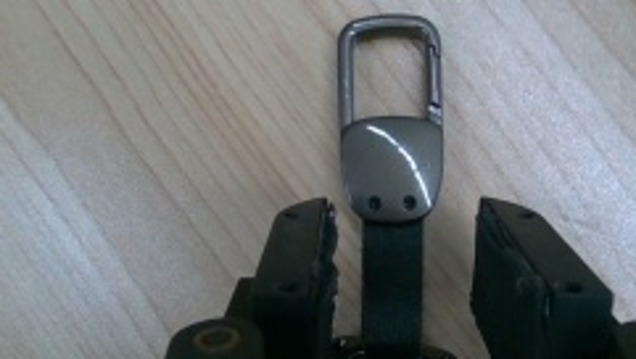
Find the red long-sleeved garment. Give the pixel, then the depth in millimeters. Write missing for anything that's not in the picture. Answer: missing
